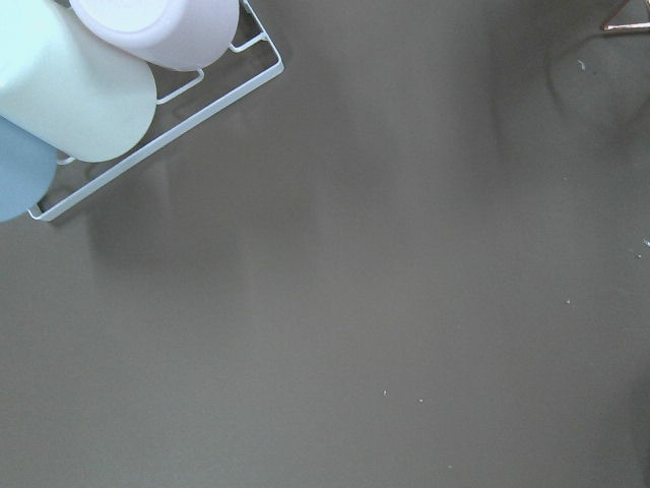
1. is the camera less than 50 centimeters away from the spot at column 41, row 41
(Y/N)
Y
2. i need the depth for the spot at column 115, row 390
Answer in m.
Looks like 0.356 meters.
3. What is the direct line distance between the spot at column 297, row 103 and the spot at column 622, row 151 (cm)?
Estimated: 24.0 centimeters.
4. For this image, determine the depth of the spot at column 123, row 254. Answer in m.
Approximately 0.361 meters.
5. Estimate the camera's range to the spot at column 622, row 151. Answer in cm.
I'd estimate 34.0 centimeters.
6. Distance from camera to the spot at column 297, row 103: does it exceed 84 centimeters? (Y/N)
N
